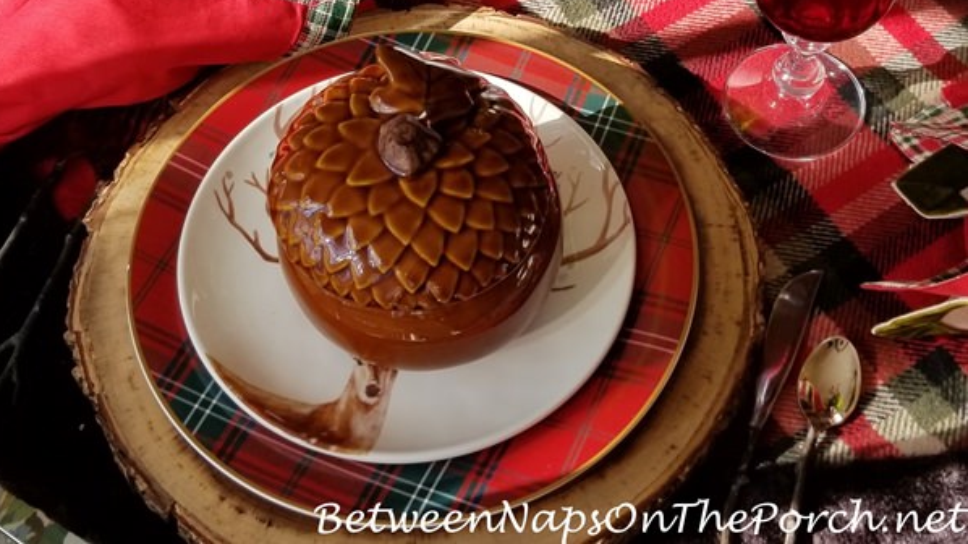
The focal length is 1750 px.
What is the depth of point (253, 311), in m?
0.795
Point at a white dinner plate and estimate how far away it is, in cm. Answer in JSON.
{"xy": [416, 400], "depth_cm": 77.0}
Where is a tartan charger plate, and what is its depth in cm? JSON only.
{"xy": [462, 473], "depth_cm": 75.9}
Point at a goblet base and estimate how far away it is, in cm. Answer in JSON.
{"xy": [793, 112], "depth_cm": 88.8}
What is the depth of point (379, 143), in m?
0.722
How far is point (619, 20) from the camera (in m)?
0.943
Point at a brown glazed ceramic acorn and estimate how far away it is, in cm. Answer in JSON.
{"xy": [416, 212], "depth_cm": 71.3}
